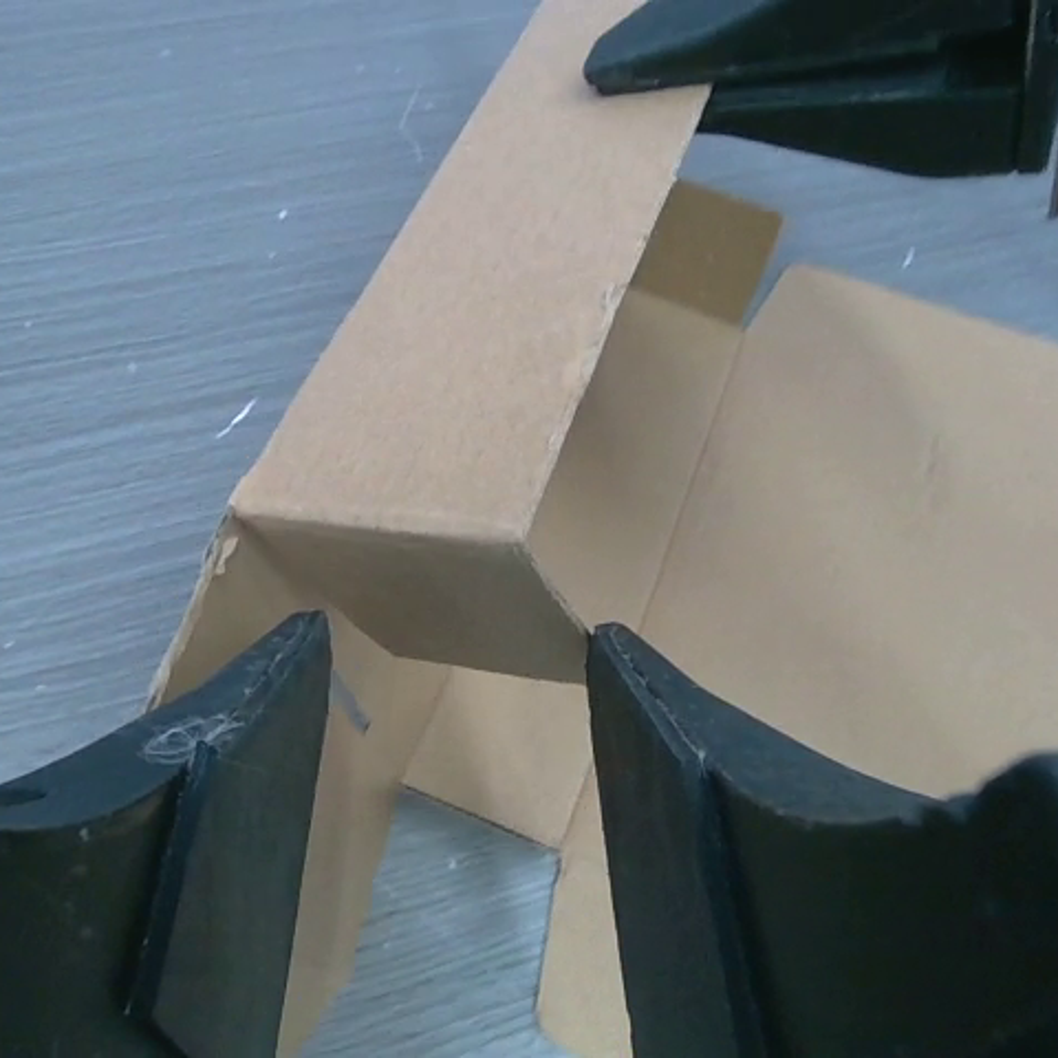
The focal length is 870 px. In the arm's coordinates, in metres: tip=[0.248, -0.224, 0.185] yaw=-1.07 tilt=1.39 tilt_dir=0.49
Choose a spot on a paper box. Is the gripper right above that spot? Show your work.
Paper box: at (865, 505)
Spot straight below the gripper: (449, 631)
Error right in the image: about 0.187 m
Error up in the image: about 0.130 m
Image right, in the arm's axes = (cos(yaw), sin(yaw)) = (cos(-1.07), sin(-1.07)) = (0.480, -0.877)
Image up, in the arm's axes = (-sin(yaw), cos(yaw)) = (0.877, 0.480)
Move = error right * image right + error up * image up = 0.187 * (0.480, -0.877) + 0.130 * (0.877, 0.480) = (0.204, -0.102) m
Target = tip + move = (0.248, -0.224) + (0.204, -0.102) = (0.452, -0.326) m
Length of the move = sqrt(0.204^2 + (-0.102)^2) = 0.228 m
Lined up (within 0.02 m)? 0.228 >= 0.02, so no
